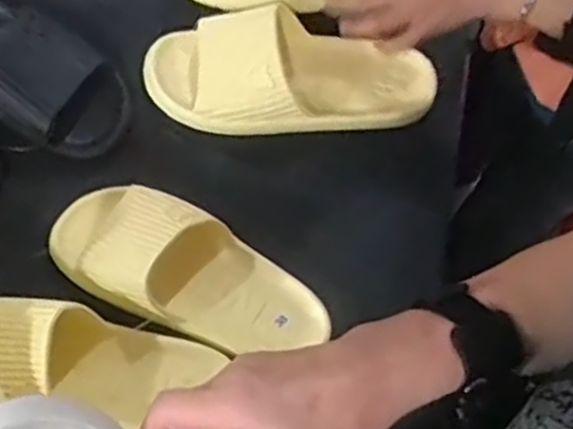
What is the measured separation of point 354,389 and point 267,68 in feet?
1.176

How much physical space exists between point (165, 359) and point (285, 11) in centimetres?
33.2

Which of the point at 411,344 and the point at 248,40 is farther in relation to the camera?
the point at 248,40

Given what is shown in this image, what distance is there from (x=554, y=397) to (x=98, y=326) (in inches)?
14.17

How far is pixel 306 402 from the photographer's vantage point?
14.32 inches

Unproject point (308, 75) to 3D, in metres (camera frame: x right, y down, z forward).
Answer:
(0.020, -0.133, 0.707)

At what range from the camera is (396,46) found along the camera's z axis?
2.227ft

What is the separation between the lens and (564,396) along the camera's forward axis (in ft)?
1.033

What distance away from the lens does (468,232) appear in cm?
106.3

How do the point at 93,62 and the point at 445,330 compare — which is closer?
the point at 445,330

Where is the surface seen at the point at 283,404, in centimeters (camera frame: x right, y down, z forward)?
(-0.2, 9.3, 36.1)

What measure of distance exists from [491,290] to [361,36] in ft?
1.103

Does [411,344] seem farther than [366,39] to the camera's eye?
No

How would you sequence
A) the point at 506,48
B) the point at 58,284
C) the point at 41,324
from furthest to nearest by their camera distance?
1. the point at 506,48
2. the point at 58,284
3. the point at 41,324

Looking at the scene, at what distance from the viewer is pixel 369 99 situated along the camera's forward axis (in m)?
0.710

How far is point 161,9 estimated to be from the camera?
727 mm

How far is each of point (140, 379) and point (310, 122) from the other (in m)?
0.274

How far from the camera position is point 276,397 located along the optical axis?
36.3cm

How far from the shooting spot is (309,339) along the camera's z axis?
1.964 ft

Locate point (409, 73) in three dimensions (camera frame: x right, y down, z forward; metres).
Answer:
(0.113, -0.131, 0.693)

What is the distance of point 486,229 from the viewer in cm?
104.0

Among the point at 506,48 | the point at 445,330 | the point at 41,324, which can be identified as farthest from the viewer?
the point at 506,48
